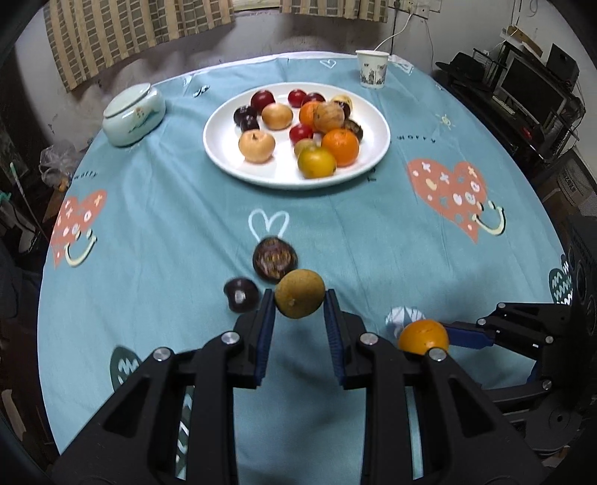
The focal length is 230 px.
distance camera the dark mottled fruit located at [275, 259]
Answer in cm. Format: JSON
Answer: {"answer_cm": 19.9}
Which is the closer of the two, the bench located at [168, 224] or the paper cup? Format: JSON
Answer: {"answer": "bench"}
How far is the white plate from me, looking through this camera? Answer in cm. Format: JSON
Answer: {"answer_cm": 29.1}
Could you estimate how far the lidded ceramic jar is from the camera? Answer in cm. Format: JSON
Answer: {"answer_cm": 27.6}
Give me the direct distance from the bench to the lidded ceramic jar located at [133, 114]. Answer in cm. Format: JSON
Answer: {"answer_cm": 24.2}
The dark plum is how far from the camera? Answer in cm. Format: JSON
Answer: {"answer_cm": 18.1}
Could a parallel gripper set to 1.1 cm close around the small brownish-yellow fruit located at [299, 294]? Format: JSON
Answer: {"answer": false}
